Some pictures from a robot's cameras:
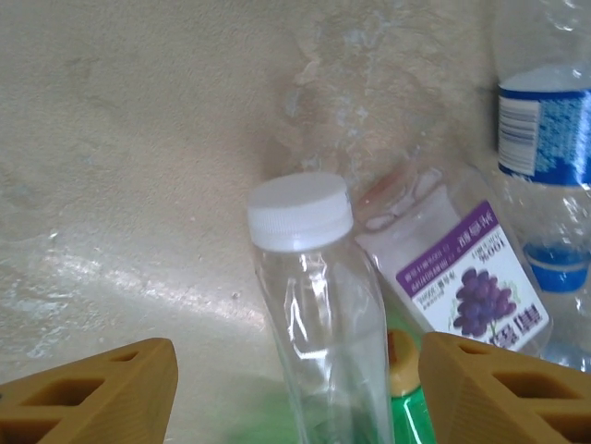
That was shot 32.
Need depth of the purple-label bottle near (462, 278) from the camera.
Approx. 165 mm
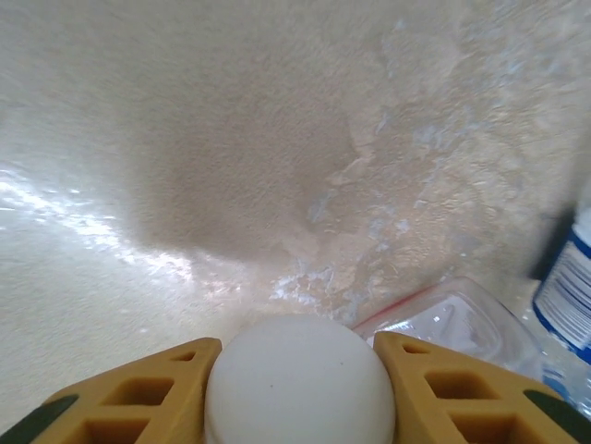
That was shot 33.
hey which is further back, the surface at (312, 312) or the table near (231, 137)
The surface at (312, 312)
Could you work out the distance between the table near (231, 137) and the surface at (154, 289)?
Approx. 53 mm
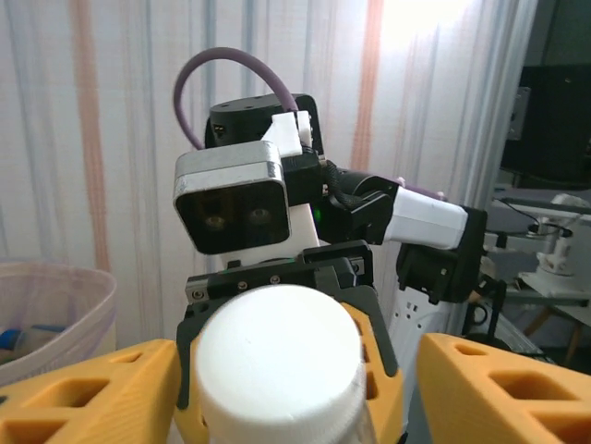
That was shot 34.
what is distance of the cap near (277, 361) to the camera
Approx. 76 mm
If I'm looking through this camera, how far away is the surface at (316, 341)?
Approx. 79 mm
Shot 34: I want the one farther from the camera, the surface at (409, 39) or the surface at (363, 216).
The surface at (409, 39)
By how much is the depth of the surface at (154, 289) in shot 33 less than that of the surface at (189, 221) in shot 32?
55 mm
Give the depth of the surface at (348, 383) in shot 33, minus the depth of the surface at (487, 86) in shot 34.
-615 mm
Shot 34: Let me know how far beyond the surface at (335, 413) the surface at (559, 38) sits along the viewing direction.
Approx. 1638 mm
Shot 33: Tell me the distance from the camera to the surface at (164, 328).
Approx. 120 mm
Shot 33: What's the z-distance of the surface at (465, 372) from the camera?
Approx. 69 mm
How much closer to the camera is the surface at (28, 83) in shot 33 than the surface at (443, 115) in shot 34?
622 mm
